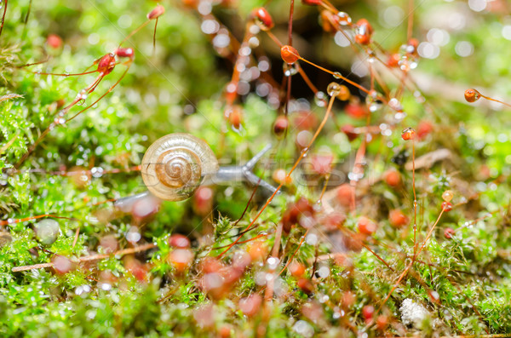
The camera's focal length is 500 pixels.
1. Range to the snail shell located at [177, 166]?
3.7 cm
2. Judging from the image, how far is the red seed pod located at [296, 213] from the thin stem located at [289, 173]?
0.3 cm
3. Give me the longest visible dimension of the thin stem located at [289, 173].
1.6 cm
